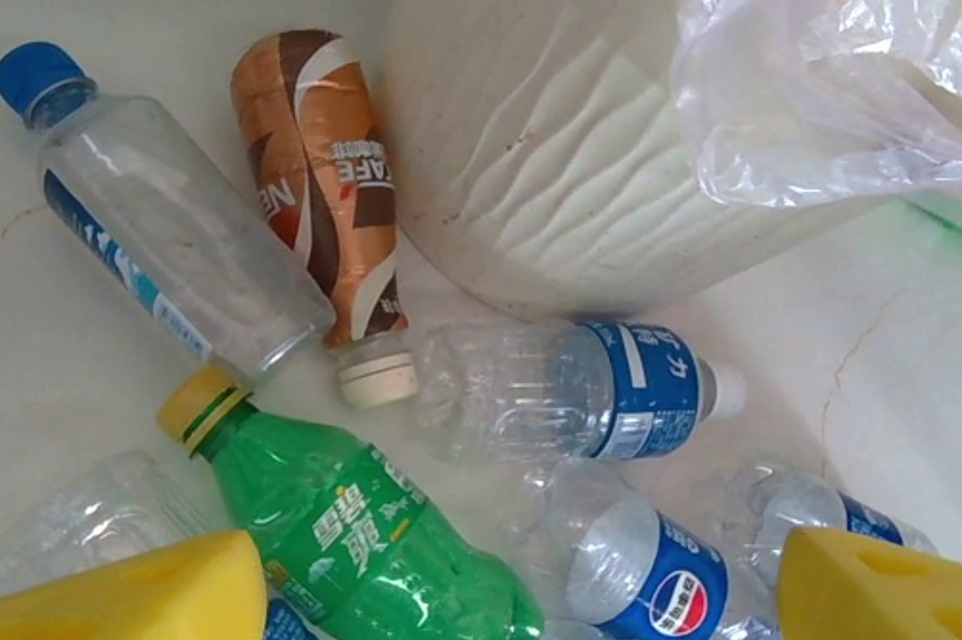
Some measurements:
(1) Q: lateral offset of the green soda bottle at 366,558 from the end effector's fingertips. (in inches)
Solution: left: 2.0 in
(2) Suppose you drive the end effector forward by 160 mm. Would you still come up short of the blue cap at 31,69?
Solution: yes
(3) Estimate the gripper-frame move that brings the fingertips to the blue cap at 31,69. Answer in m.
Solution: left: 0.189 m, up: 0.023 m, forward: 0.229 m
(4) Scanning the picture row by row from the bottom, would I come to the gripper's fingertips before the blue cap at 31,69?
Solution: yes
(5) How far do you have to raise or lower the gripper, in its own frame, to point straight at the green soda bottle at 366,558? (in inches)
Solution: down: 5.0 in
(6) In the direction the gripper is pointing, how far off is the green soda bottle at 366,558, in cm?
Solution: 12.5 cm
